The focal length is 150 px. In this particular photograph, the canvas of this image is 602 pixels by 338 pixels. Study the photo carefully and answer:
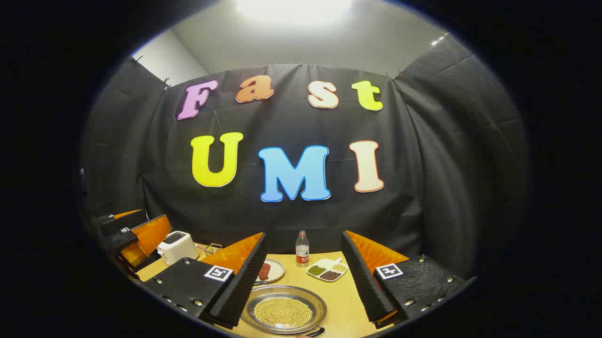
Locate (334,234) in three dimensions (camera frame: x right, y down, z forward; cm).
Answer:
(17.7, 37.0, 73.5)

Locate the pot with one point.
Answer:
(283, 310)

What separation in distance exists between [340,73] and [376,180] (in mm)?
856

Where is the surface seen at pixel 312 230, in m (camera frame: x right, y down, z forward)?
(0.055, 0.340, 0.737)

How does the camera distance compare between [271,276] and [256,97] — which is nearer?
[271,276]

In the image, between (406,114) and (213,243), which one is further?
(406,114)

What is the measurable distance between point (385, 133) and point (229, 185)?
952 mm

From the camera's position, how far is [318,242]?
735 mm

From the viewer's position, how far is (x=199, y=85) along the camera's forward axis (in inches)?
30.46

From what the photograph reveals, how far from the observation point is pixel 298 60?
36.04 inches

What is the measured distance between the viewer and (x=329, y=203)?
2.446ft

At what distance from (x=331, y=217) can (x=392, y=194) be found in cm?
38.2

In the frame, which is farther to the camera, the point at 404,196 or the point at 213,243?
the point at 404,196

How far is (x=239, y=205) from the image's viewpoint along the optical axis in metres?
0.73

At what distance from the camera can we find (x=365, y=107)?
800 mm

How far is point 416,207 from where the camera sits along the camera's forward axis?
0.71 metres

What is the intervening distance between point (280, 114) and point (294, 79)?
13.09 inches

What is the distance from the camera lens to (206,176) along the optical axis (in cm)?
70.8
